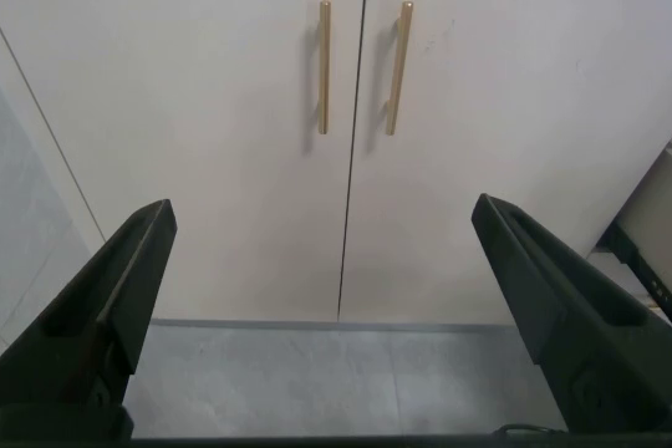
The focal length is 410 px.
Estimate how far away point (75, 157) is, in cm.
49.2
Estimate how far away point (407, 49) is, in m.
0.398
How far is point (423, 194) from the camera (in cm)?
52.7
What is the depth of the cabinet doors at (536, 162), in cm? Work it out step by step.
Real span ≈ 36.6 cm
Opposite edges: (354, 162), (651, 162)
Span in the image = 651 − 354 = 297 px
Distance from the camera = focal length × real span ÷ span in the image = 410 × 36.6 ÷ 297 = 50.5 cm
